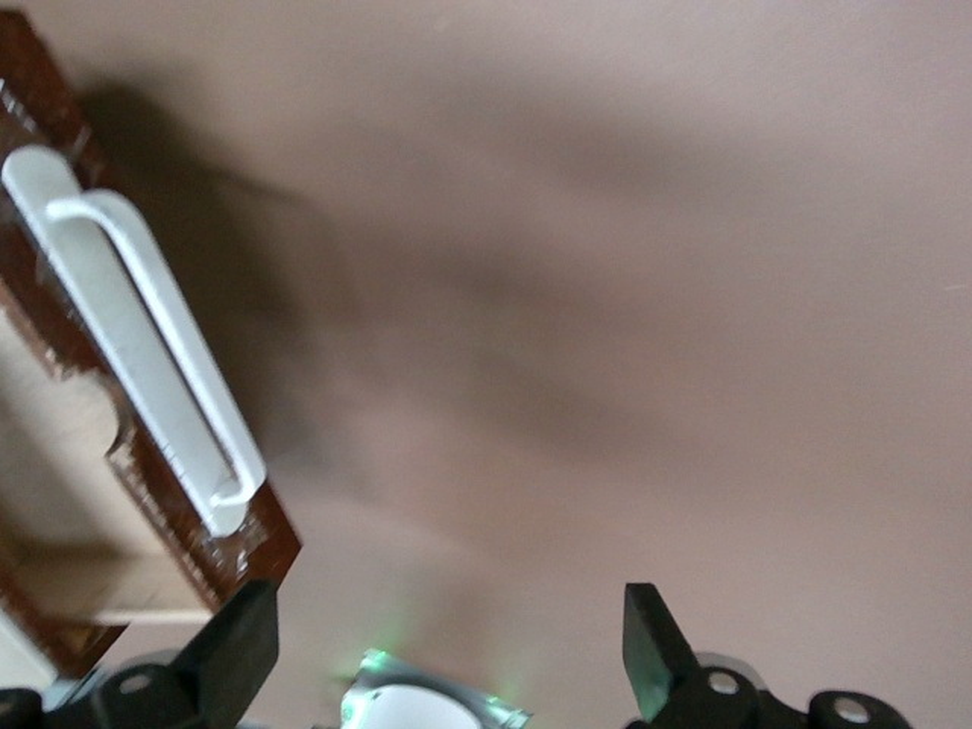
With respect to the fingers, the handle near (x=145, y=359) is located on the left.
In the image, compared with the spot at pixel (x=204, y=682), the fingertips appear higher.
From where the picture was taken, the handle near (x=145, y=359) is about 30.5 cm away.
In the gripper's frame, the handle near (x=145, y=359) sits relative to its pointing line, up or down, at 3.5 cm up.
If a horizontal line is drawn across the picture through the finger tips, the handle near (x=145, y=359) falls above it.
